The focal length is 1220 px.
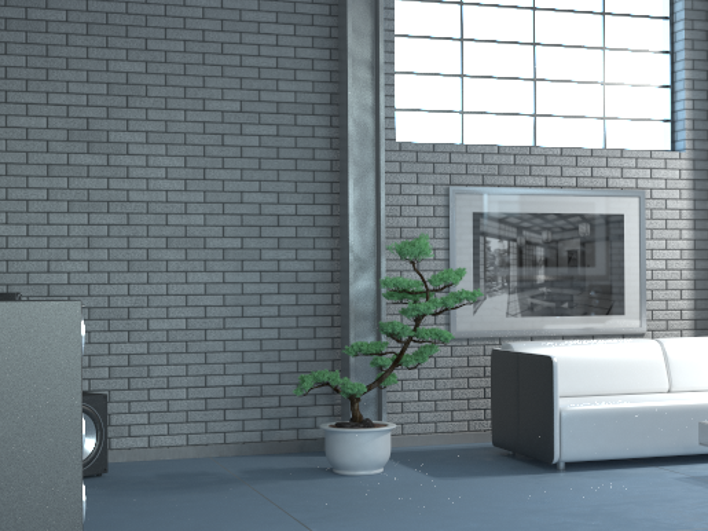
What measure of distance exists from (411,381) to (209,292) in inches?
57.8

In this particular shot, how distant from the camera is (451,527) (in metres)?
5.34

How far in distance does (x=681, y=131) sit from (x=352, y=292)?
2856 millimetres

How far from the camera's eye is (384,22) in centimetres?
802

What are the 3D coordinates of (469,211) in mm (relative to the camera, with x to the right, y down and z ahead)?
(776, -364, 8166)

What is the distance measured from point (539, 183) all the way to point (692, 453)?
219cm

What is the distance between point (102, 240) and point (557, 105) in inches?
131

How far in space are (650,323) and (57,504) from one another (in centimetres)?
649

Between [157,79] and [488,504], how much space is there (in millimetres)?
3413

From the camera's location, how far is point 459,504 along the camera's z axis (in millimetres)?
5908

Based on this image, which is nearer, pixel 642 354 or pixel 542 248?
pixel 642 354

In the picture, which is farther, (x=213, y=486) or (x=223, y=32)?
(x=223, y=32)

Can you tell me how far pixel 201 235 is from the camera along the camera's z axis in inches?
301

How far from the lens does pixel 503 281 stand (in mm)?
8234

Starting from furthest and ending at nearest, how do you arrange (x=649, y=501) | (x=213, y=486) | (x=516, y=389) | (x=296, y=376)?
(x=296, y=376), (x=516, y=389), (x=213, y=486), (x=649, y=501)

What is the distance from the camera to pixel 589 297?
331 inches

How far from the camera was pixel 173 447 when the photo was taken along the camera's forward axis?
7.57 meters

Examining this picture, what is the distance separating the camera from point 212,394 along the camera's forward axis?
7.65m

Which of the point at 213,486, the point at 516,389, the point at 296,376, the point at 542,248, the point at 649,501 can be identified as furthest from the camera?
the point at 542,248

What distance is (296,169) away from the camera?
7.83 metres

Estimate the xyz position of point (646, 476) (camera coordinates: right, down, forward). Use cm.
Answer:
(161, 116, 667)

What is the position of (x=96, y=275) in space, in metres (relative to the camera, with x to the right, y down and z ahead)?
(-1.56, 0.06, 7.45)
